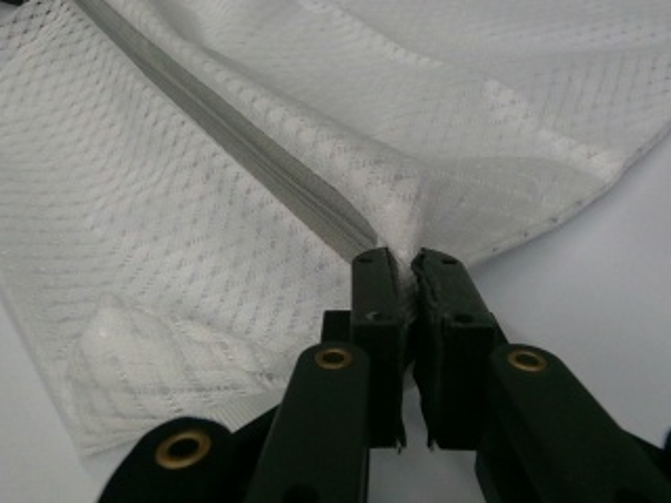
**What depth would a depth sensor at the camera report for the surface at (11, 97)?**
It's 8.3 inches away.

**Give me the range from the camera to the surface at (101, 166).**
7.2 inches.

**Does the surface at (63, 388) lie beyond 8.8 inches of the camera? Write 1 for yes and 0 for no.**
0

